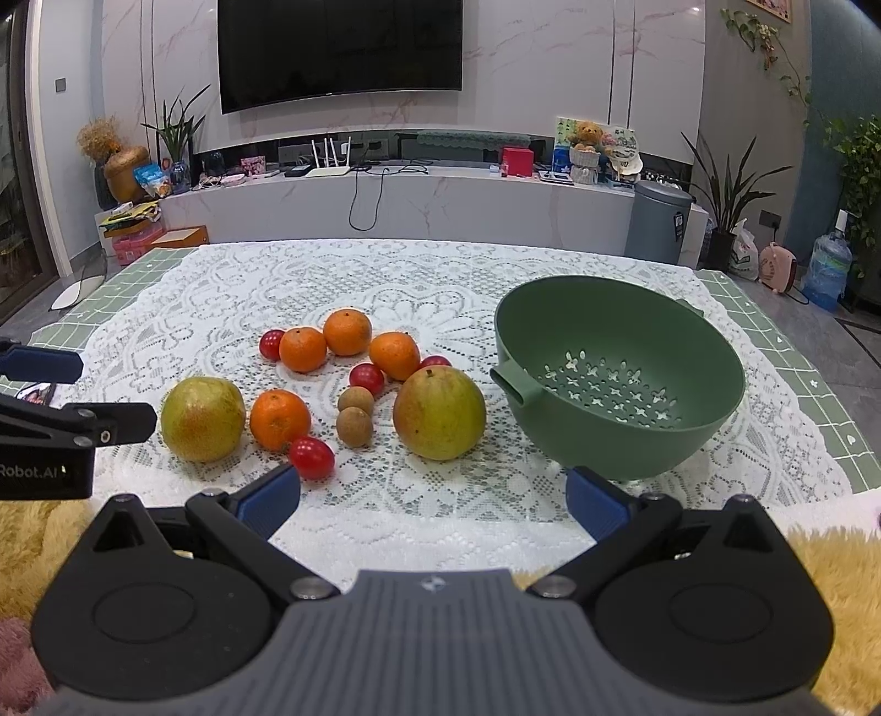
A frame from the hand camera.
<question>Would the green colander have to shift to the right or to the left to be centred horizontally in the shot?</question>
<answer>left</answer>
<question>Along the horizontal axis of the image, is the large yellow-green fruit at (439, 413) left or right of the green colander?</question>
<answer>left</answer>
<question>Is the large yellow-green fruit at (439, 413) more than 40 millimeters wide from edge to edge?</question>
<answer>yes</answer>
